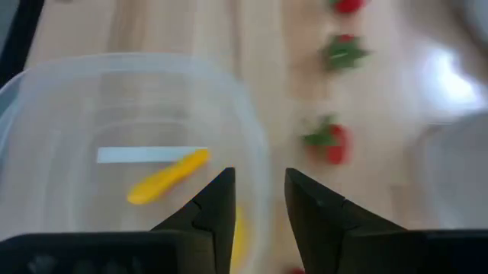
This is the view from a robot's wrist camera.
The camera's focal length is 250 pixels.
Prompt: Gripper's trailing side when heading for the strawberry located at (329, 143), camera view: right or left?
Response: left

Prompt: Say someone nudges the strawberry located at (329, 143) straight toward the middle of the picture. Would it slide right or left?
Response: left

